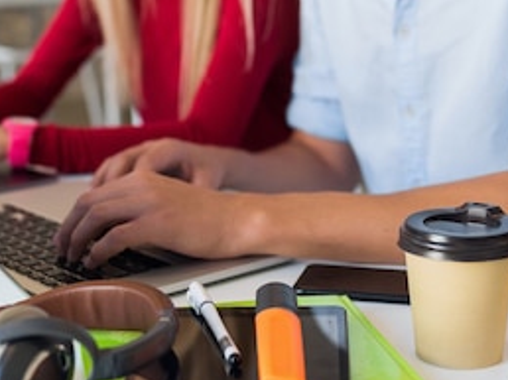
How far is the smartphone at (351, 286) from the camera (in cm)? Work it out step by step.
Edges: (296, 280), (407, 288)
Actual size parallel to the image plane ≈ 8.7 cm
Apparent size = √((407 - 296)² + (288 - 280)²) = 111 px
Focal length ≈ 1120 px
Distance = focal length · actual size / apparent size = 1120 · 8.7 / 111 = 87.8 cm
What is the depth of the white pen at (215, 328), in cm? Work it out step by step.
Edges: (190, 283), (240, 373)
Actual size parallel to the image plane ≈ 6.6 cm
Apparent size = √((240 - 190)² + (373 - 283)²) = 103 px
Distance = focal length · actual size / apparent size = 1120 · 6.6 / 103 = 71.8 cm
